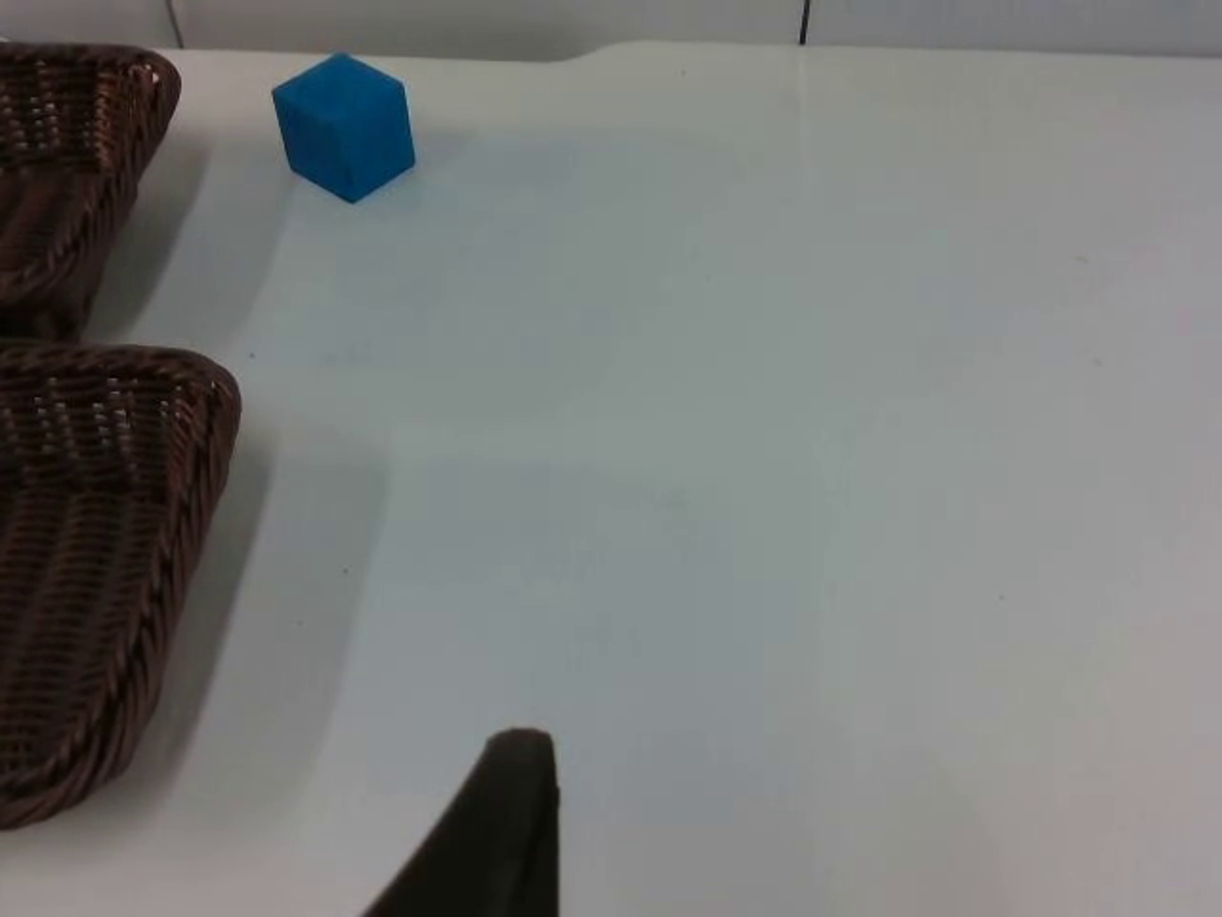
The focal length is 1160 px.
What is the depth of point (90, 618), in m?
0.443
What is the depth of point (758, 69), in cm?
71.3
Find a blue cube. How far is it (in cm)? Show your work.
Location: (344, 125)
Opposite edges: (288, 160), (405, 95)
Span in pixels = √((405 - 288)² + (160 - 95)²) = 134 px
Real span ≈ 7.4 cm
Depth = focal length × real span / span in pixels = 1160 × 7.4 / 134 = 64.1 cm
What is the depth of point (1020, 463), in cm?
50.9
